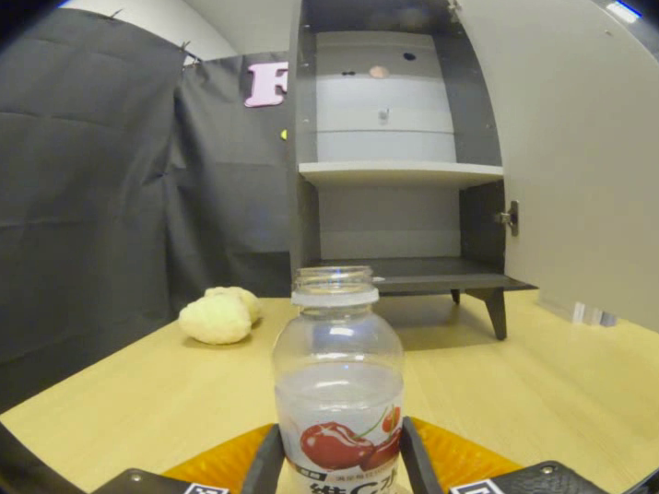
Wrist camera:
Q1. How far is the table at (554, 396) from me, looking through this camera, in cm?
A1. 25.8 centimetres.

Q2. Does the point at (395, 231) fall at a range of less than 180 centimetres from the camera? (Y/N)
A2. Y.

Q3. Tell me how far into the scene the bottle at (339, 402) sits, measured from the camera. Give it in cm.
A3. 10.1 centimetres.

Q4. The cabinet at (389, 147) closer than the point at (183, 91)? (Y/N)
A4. Y.

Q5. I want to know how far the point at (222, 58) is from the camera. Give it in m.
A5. 1.234 metres.

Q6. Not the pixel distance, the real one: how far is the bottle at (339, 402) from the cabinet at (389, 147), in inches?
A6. 29.1 inches.

